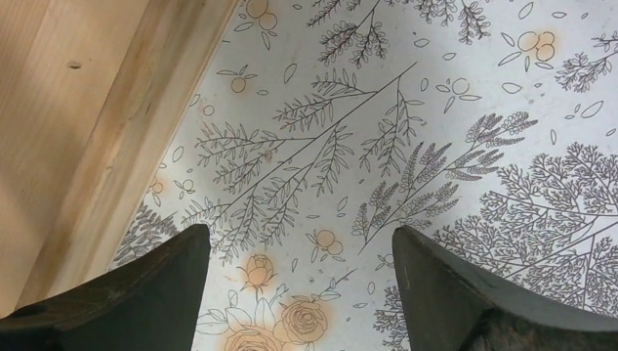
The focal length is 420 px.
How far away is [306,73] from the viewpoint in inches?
8.87

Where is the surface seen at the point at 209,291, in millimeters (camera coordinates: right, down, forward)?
(-60, 70, 253)

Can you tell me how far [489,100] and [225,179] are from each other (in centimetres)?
14.7

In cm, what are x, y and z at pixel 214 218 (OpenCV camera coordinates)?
(-5.5, 2.5, 24.6)

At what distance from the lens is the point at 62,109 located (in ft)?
0.861

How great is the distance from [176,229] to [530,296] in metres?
0.206

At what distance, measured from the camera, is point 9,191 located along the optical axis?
27.9 centimetres

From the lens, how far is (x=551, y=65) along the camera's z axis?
20.5 cm

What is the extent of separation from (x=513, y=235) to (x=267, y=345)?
15.3 centimetres

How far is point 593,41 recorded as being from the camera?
200mm

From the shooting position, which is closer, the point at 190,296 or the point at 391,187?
the point at 190,296

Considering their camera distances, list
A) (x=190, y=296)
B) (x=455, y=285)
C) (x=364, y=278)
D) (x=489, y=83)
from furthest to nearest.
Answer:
(x=364, y=278) > (x=489, y=83) > (x=190, y=296) > (x=455, y=285)

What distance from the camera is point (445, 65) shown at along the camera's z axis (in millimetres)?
213

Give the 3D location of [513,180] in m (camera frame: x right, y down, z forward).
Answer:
(0.104, 0.003, 0.215)

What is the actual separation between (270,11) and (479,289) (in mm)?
184

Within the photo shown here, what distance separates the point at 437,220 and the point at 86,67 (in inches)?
8.85

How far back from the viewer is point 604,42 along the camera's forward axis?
7.86 inches

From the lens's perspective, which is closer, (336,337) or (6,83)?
(336,337)

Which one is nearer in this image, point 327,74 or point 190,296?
point 190,296

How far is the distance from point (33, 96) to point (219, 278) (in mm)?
166

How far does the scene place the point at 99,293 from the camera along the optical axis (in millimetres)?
85

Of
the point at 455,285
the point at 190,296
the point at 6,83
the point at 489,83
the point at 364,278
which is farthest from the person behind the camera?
the point at 6,83

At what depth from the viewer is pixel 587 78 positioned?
20.3 centimetres
